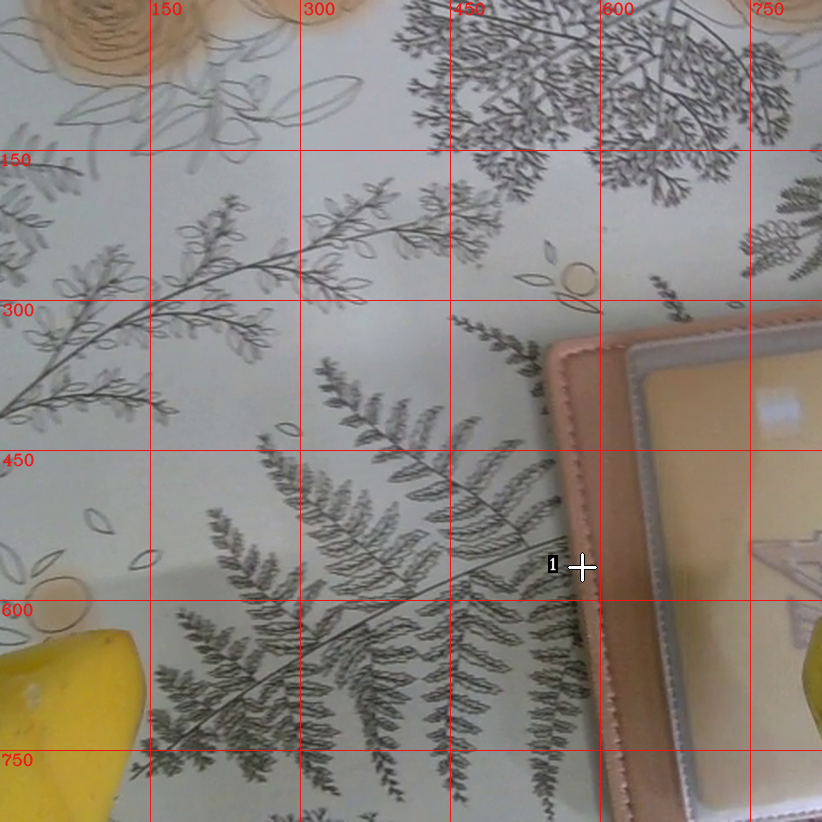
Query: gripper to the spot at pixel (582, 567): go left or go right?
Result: right
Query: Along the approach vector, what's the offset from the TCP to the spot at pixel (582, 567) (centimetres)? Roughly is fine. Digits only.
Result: 4
